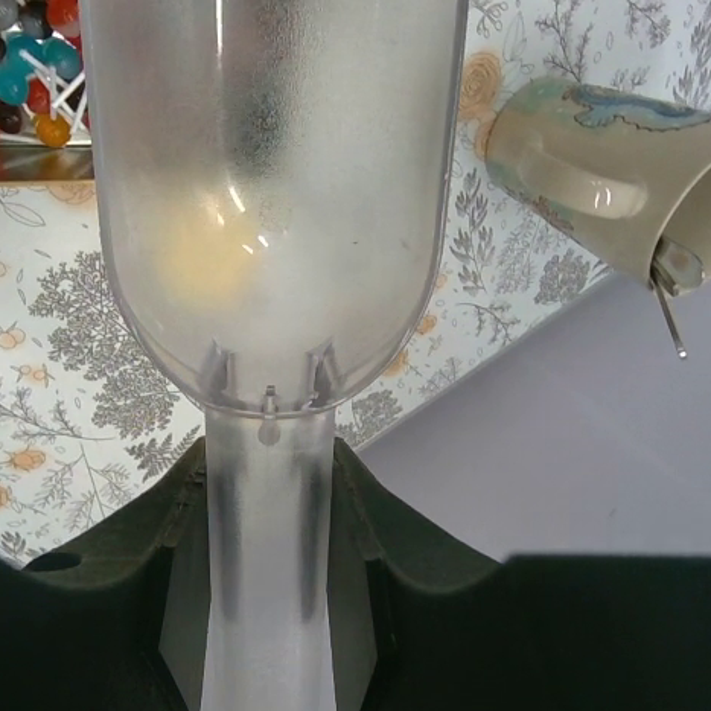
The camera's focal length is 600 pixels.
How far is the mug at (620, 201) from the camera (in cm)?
31.6
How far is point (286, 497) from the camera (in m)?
0.112
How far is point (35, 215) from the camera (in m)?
0.295
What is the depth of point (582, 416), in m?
0.518
